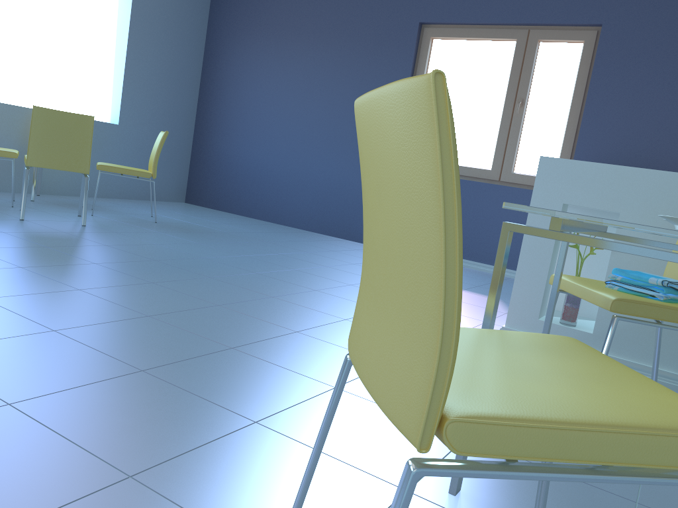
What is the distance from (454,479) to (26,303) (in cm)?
152

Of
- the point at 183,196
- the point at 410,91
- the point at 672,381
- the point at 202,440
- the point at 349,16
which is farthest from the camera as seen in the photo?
the point at 183,196

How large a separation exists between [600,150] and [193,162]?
13.5 ft

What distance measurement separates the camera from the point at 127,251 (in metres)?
3.15

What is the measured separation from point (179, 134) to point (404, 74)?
257 centimetres

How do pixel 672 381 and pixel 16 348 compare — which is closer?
pixel 16 348

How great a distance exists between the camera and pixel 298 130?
571cm

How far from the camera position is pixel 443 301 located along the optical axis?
571 mm

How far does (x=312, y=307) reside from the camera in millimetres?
2565

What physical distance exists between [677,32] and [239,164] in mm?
4000

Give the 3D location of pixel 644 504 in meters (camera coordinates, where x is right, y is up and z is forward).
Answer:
(0.66, -0.54, 1.27)

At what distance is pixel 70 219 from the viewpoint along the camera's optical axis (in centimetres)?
396

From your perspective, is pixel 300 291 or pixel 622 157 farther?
pixel 622 157

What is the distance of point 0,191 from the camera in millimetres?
4795

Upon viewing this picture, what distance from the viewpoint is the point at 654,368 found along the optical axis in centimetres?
206

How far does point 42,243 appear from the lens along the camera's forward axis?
9.87 ft

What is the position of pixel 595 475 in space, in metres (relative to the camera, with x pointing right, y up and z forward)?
(0.27, -0.24, 0.63)

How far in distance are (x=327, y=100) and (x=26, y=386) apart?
458 centimetres

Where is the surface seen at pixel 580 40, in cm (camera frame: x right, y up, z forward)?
(182, 161, 442)

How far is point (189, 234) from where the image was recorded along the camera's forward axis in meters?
4.17

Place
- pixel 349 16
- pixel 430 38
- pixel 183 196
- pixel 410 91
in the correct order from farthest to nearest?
pixel 183 196 > pixel 349 16 > pixel 430 38 > pixel 410 91

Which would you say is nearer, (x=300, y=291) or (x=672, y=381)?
(x=672, y=381)

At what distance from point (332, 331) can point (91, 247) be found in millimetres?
1598
